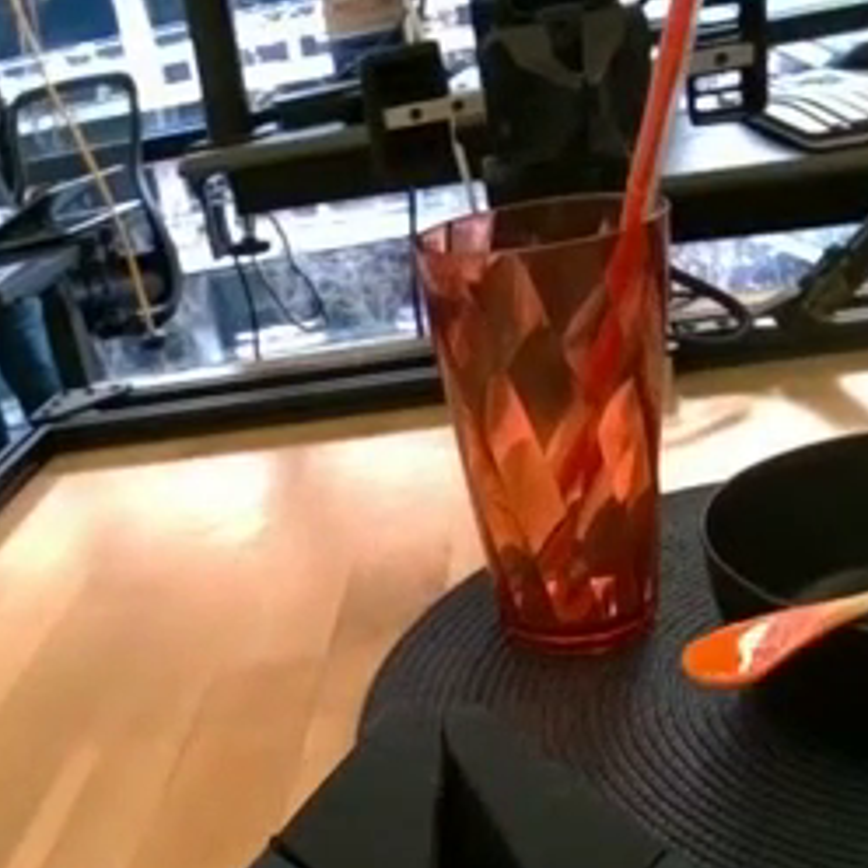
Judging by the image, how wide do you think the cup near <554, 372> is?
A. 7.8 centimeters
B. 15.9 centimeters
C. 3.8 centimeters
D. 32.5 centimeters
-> A
